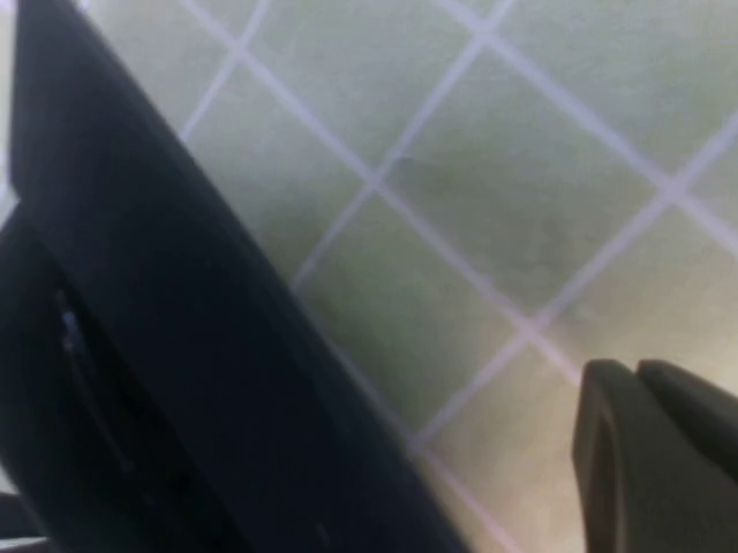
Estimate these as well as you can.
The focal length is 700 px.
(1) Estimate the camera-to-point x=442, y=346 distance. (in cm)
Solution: 16 centimetres from the camera.
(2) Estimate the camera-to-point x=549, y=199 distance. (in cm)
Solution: 15 centimetres from the camera.
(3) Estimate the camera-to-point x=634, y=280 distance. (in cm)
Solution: 14 centimetres from the camera.
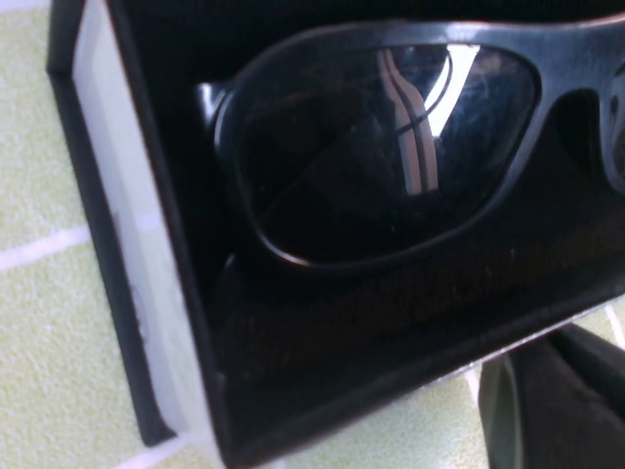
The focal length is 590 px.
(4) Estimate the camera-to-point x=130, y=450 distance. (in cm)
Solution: 11 centimetres from the camera.
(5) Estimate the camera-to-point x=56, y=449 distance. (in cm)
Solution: 10 centimetres from the camera.
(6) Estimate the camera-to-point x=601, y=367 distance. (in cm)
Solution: 9 centimetres from the camera.
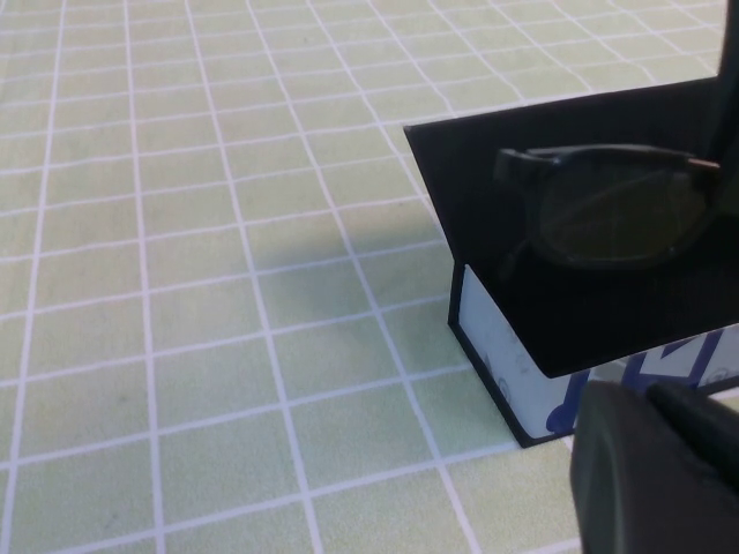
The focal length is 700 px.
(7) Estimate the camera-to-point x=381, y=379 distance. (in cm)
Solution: 28 centimetres from the camera.
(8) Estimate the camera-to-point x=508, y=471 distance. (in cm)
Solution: 25 centimetres from the camera.
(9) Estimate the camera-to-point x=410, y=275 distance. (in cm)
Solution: 33 centimetres from the camera.
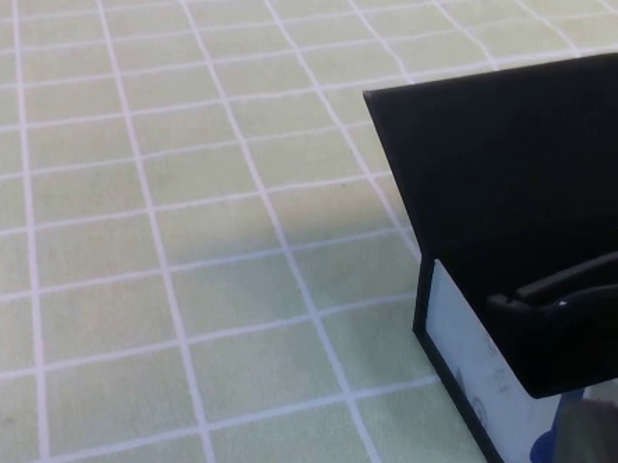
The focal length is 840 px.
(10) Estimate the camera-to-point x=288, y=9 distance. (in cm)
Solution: 51 centimetres from the camera.
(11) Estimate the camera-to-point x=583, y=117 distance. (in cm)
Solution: 25 centimetres from the camera.
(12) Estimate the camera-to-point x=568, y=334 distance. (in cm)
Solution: 25 centimetres from the camera.
